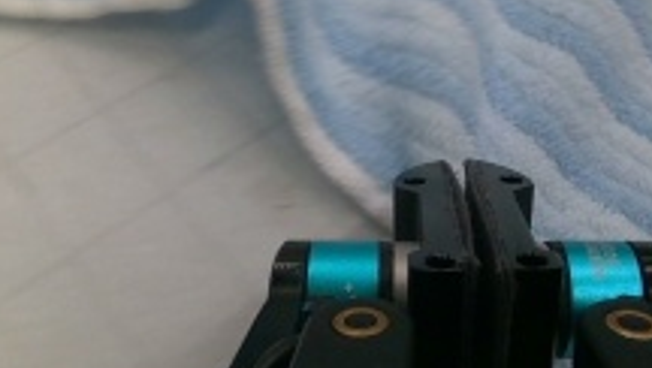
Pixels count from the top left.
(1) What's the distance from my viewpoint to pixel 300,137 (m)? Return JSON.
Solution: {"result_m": 0.127}
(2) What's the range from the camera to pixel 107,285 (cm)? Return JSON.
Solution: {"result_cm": 11.2}
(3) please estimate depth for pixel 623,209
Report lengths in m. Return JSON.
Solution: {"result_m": 0.117}
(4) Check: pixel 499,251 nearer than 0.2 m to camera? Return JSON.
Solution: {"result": true}
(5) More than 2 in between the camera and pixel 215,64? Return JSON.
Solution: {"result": true}
